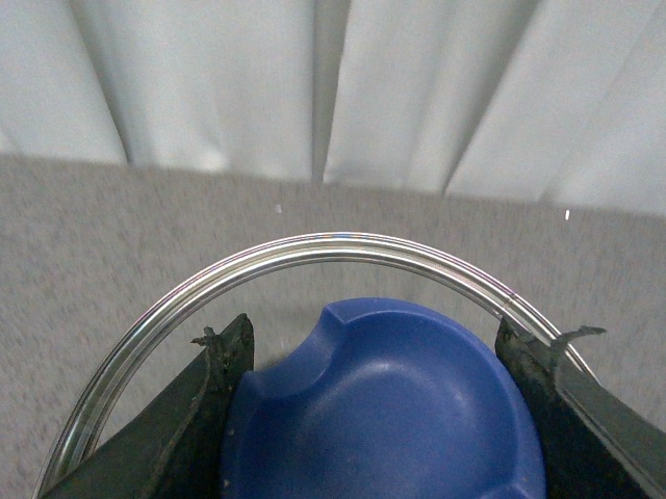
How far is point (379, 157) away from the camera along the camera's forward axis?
1.255ft

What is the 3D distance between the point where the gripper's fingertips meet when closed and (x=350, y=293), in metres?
0.228

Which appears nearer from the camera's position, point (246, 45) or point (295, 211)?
point (246, 45)

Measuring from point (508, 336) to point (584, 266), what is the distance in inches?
13.23

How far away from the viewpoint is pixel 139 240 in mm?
347

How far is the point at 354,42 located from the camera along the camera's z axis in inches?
11.36

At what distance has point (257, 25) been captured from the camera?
29.1 cm

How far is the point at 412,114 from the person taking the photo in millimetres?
350

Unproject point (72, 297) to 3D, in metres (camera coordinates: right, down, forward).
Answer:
(-0.194, 0.031, 0.307)

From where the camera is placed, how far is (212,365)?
0.259 feet

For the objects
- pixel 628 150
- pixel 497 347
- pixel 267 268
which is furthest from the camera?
pixel 628 150

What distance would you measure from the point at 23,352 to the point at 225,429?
274 mm

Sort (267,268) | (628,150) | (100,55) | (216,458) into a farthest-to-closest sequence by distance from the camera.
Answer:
1. (628,150)
2. (100,55)
3. (267,268)
4. (216,458)

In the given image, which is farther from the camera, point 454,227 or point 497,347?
point 454,227

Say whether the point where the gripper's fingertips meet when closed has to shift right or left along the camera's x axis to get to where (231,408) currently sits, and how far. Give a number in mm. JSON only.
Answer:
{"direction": "left", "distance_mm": 30}

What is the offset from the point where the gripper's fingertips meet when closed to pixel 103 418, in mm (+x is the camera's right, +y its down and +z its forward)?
(-77, 29, 18)

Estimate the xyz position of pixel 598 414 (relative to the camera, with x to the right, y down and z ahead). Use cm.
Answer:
(4.4, 2.6, 6.8)

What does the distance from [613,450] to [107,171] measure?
1.432ft

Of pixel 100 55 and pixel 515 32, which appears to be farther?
pixel 100 55

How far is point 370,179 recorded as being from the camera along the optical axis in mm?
406

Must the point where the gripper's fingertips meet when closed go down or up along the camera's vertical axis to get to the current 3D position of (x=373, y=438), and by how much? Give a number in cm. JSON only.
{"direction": "down", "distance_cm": 1.8}

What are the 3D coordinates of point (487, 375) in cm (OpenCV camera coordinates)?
(3.1, 2.4, 8.3)

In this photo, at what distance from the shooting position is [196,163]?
1.338 feet

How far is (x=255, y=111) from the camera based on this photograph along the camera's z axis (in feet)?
1.148

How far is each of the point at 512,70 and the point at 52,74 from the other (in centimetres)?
36.3

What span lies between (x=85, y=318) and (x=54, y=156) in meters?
0.200

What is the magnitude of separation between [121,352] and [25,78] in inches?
13.06
